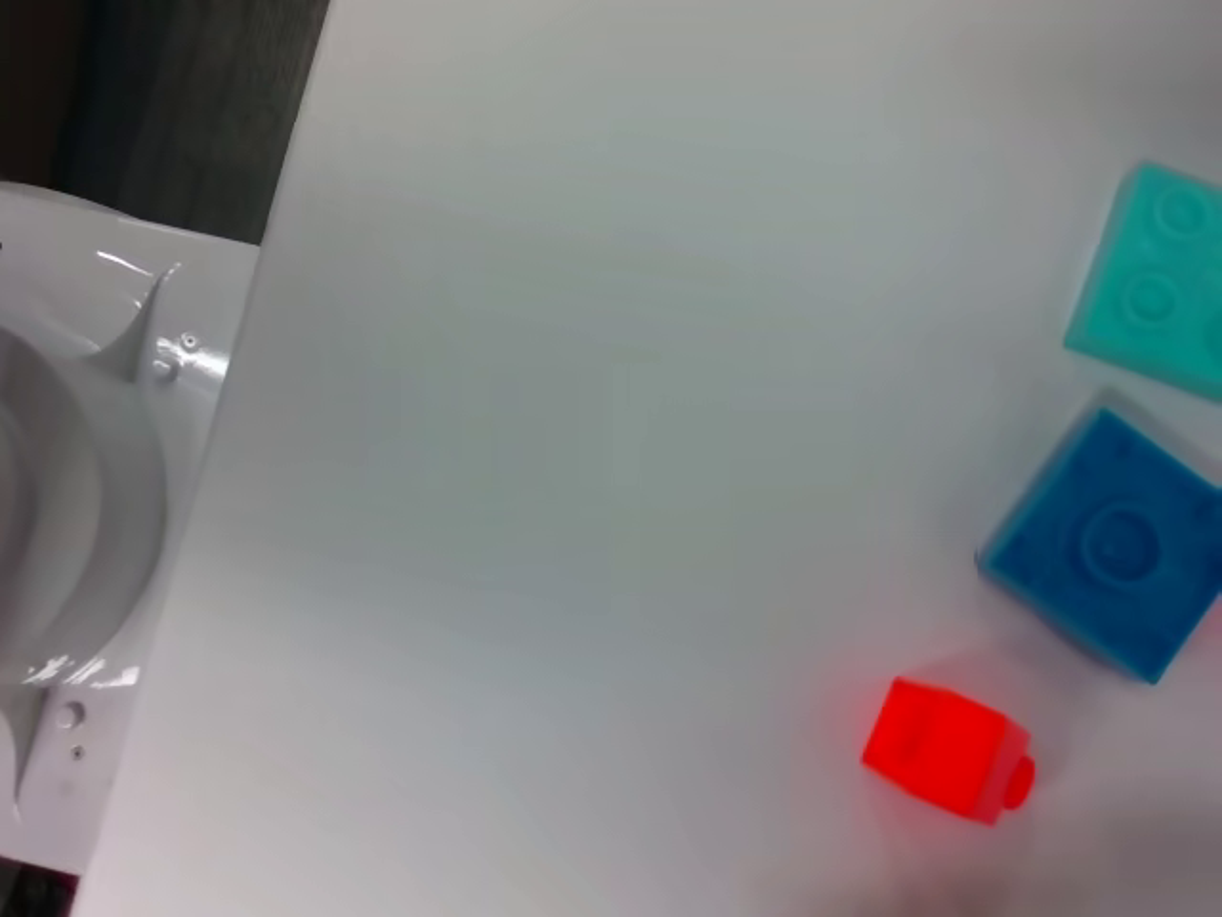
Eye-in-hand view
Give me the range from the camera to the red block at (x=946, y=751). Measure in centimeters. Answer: Roughly 16 centimeters
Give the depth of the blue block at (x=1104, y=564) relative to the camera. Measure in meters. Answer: Roughly 0.18 meters
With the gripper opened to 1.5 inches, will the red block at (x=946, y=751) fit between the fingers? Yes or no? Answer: Yes
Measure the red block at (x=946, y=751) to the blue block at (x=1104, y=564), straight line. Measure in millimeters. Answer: Roughly 46 millimeters
